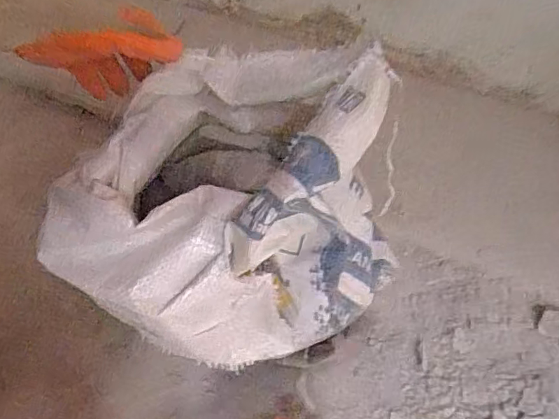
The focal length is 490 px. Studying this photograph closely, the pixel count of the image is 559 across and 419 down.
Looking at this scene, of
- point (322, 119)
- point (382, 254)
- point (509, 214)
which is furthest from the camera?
point (509, 214)

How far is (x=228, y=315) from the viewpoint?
0.439 m

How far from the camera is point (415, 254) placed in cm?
71.8

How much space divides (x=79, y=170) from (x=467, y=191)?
0.581 m

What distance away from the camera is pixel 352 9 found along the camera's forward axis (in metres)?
0.941

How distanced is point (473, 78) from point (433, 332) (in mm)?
530

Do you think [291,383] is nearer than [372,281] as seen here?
No

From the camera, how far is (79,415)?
0.551 metres

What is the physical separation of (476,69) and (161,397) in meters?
0.789

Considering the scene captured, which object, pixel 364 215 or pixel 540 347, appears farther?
pixel 540 347

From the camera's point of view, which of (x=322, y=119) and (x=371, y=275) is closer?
(x=322, y=119)

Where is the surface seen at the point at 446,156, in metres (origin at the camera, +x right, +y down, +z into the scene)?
(0.264, -0.085, 0.819)

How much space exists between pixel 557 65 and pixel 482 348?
532 mm

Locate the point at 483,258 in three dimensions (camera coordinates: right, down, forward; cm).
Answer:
(27.9, 6.7, 71.3)

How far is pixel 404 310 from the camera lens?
668 millimetres

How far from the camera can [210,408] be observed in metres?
0.570

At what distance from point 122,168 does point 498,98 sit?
0.756 meters

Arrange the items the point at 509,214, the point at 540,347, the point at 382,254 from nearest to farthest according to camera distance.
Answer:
the point at 382,254 → the point at 540,347 → the point at 509,214

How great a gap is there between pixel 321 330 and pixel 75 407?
31.4cm

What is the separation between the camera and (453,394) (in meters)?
0.593

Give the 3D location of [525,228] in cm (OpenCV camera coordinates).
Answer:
(34.9, 2.7, 74.4)

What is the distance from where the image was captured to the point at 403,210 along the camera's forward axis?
740mm

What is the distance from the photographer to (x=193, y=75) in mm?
463
